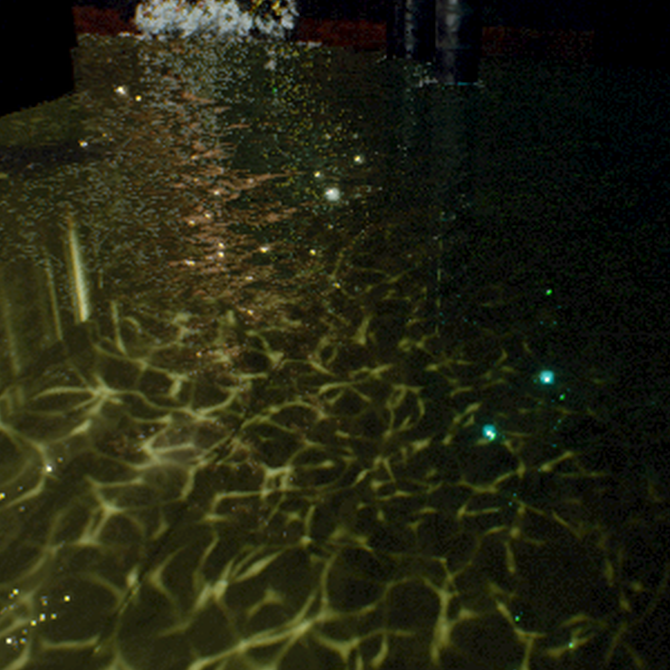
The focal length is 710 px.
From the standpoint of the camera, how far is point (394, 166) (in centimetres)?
1257

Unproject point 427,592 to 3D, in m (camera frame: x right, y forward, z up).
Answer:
(0.94, 7.38, -2.39)

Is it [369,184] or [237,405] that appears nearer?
[237,405]

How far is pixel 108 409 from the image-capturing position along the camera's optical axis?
942 cm

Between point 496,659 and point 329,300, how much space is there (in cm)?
675

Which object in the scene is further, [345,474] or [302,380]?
[302,380]

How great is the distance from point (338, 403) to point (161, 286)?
173 inches

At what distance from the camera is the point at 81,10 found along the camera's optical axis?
13.6 m

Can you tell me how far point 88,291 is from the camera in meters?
10.2

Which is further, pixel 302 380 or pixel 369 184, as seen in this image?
pixel 369 184

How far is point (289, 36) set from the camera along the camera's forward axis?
1267cm

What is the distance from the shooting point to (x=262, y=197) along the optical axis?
14.4 metres

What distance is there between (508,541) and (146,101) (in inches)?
425

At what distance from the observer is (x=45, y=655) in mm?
7013

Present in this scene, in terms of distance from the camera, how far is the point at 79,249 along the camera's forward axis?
984 cm

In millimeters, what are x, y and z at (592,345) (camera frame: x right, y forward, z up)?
(4057, 11005, -132)

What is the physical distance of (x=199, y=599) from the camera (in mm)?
7600

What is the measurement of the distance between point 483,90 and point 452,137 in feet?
10.0

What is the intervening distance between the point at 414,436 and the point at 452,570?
2299 millimetres

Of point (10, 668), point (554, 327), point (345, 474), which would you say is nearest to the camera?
point (10, 668)

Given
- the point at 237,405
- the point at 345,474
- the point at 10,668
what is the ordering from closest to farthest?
the point at 10,668
the point at 345,474
the point at 237,405

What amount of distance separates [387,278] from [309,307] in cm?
160

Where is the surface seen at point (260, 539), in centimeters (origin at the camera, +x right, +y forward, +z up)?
(-71, 809, -201)
